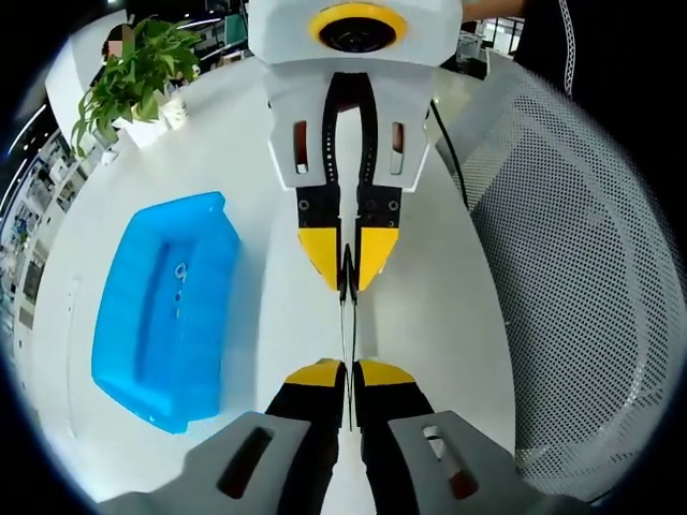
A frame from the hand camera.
**Question:** What's the depth of the container at pixel (161,312) in this frame in inches? Leave out the unit. Write none for anything that's not in the picture.
**Answer:** 5.8

**Question:** Which has more distance from the camera: the spot at (425,75) or the spot at (238,178)?
**Answer:** spot at (238,178)

**Question:** If I'm looking through this camera, how far away is the spot at (425,369) in inches? Leave out the unit.
**Answer:** 5.2

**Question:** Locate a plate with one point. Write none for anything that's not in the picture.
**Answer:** none

